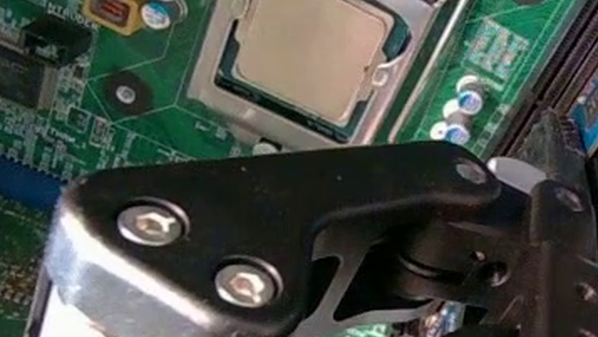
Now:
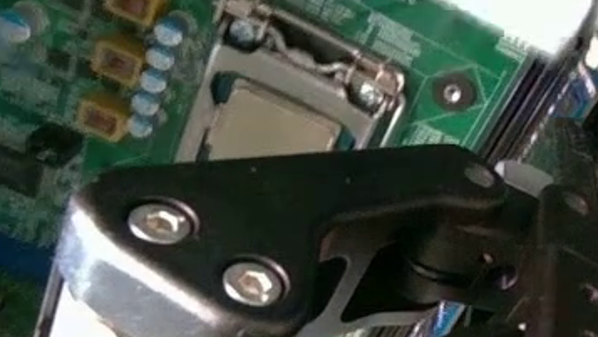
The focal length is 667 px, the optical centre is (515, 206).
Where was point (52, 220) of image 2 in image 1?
[55, 139]
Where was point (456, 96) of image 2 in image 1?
out of view
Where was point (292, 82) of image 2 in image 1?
out of view
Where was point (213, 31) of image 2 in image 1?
out of view
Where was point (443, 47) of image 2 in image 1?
out of view
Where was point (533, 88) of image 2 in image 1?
out of view
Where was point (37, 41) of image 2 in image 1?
out of view
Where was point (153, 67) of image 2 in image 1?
out of view
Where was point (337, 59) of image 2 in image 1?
out of view
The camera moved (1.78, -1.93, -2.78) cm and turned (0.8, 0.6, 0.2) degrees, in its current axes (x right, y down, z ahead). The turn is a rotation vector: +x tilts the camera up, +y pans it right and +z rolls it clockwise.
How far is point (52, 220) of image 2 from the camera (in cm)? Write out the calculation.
Match in image 1: (55, 139)
Lens distortion: too large to triangulate
Depth ≈ 20.1 cm
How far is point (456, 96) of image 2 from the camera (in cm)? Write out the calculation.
Match in image 1: out of view, so can't triangulate
Depth ≈ 18.2 cm
